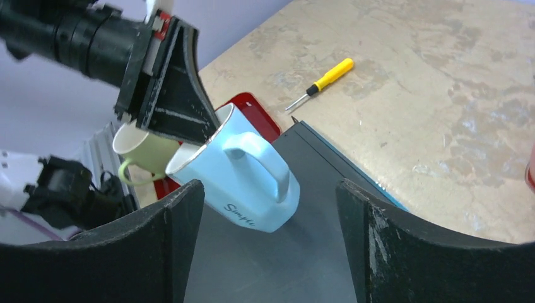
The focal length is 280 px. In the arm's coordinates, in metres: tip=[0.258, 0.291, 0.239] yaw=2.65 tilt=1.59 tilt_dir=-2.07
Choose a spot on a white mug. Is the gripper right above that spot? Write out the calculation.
White mug: at (240, 168)
Where the gripper would land: (332, 274)
Offset right in the image ≈ -0.041 m
Offset up in the image ≈ 0.049 m
Image right, in the arm's axes = (cos(yaw), sin(yaw)) = (cos(2.65), sin(2.65)) = (-0.882, 0.472)
Image up, in the arm's axes = (-sin(yaw), cos(yaw)) = (-0.472, -0.882)
Move = offset right × image right + offset up × image up = -0.041 × (-0.882, 0.472) + 0.049 × (-0.472, -0.882) = (0.013, -0.063) m
Target = tip + move = (0.258, 0.291) + (0.013, -0.063) = (0.271, 0.228) m
Length of the move = √(0.013² + (-0.063)²) = 0.064 m
Lined up (within 0.02 m)? 0.064 ≥ 0.02, so no
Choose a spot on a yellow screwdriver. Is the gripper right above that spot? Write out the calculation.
Yellow screwdriver: at (344, 66)
Where the gripper would land: (332, 274)
Offset right in the image ≈ 0.068 m
Offset up in the image ≈ 0.341 m
Image right, in the arm's axes = (cos(yaw), sin(yaw)) = (cos(2.65), sin(2.65)) = (-0.882, 0.472)
Image up, in the arm's axes = (-sin(yaw), cos(yaw)) = (-0.472, -0.882)
Move = offset right × image right + offset up × image up = 0.068 × (-0.882, 0.472) + 0.341 × (-0.472, -0.882) = (-0.221, -0.269) m
Target = tip + move = (0.258, 0.291) + (-0.221, -0.269) = (0.037, 0.022) m
Length of the move = √((-0.221)² + (-0.269)²) = 0.348 m
Lined up (within 0.02 m)? 0.348 ≥ 0.02, so no
